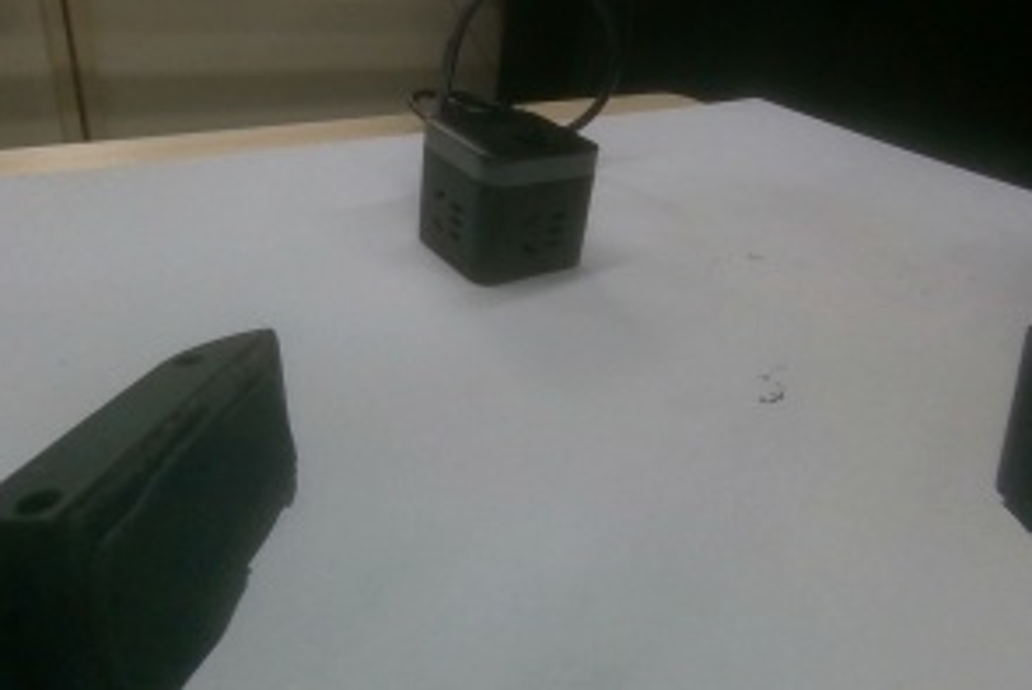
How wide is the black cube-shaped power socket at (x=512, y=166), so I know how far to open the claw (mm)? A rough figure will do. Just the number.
73

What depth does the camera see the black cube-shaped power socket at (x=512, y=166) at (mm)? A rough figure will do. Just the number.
301

